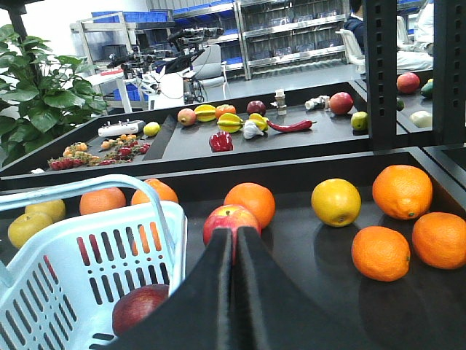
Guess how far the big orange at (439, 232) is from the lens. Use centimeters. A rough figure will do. 48 cm.
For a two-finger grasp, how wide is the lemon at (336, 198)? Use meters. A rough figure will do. 0.08 m.
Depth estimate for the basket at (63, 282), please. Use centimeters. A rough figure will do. 48 cm.
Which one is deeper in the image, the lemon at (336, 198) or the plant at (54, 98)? The plant.
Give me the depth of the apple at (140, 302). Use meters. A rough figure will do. 0.43 m.
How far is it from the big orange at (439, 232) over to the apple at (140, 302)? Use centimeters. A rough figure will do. 39 cm.
